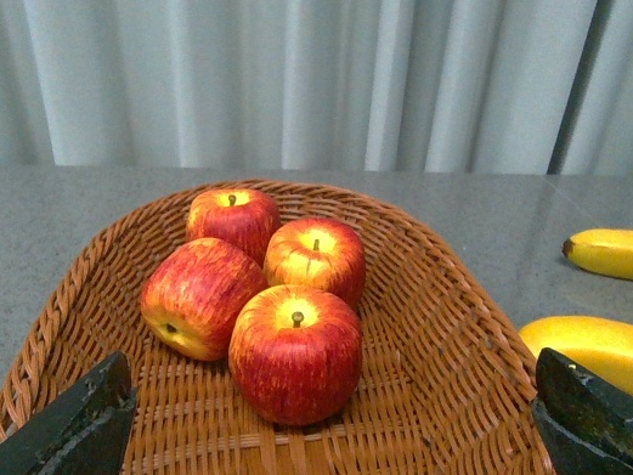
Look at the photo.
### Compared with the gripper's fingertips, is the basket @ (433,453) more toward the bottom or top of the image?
bottom

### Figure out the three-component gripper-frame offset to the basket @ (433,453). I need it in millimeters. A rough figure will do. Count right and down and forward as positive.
(66, 138, 79)

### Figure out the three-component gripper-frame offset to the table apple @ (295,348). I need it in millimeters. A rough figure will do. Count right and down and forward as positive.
(-3, 84, 95)

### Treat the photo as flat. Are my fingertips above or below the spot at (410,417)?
above

